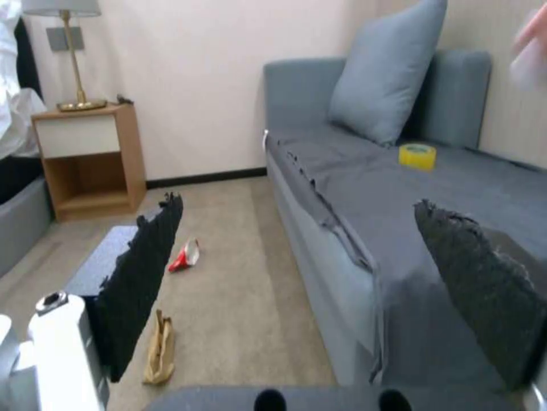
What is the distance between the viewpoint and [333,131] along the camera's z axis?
1476 millimetres

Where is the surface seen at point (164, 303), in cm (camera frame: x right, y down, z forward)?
(-38.5, 25.6, 97.3)

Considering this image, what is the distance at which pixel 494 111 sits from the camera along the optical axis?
105.4 centimetres

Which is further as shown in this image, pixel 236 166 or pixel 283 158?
pixel 236 166

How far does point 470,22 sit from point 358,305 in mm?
1158

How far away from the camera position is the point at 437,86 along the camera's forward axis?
1.15 m

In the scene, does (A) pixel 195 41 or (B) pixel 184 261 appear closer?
(B) pixel 184 261

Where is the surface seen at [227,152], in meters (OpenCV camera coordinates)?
(-0.321, -0.279, 1.891)

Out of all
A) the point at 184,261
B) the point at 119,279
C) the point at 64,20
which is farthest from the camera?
the point at 64,20

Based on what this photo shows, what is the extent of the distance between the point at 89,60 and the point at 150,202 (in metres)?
0.72

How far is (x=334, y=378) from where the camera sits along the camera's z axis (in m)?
0.72

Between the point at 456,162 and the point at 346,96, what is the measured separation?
2.091 feet

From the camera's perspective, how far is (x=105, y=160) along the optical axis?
1701mm

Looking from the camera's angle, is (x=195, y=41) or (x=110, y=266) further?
(x=195, y=41)

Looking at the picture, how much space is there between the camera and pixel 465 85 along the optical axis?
1.06m

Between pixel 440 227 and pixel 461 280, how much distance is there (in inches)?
0.63

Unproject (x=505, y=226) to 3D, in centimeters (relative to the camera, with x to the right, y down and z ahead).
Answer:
(51.2, 3.3, 60.6)

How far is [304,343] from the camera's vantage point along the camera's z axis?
32.07 inches

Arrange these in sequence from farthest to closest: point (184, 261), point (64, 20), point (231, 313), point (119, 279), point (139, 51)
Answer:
1. point (139, 51)
2. point (64, 20)
3. point (184, 261)
4. point (231, 313)
5. point (119, 279)

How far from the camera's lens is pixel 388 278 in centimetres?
48.4

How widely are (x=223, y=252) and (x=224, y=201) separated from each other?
48.6 cm

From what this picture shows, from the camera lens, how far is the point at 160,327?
806 mm

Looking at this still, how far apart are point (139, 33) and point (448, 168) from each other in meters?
1.69
